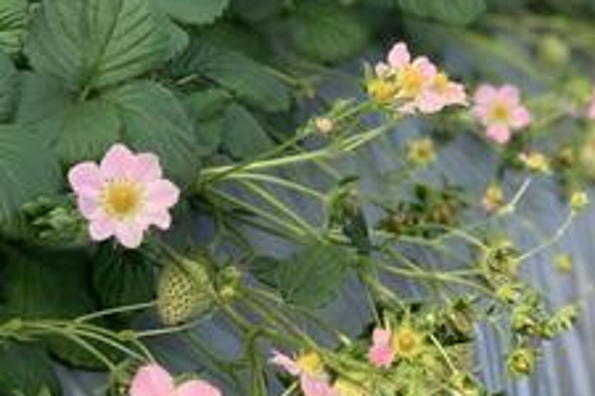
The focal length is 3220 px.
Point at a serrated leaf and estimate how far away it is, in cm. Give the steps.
Location: (99, 30)
Endpoints: (27, 43), (165, 22)
Size in the image = sqrt((165 - 27)^2 + (43 - 22)^2) = 140 px
Physical size: about 4.2 cm
Depth = focal length * physical size / size in the image = 3220 * 4.2 / 140 = 96.6 cm
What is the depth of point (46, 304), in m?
0.982
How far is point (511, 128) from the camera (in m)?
1.172
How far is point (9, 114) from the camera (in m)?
0.964
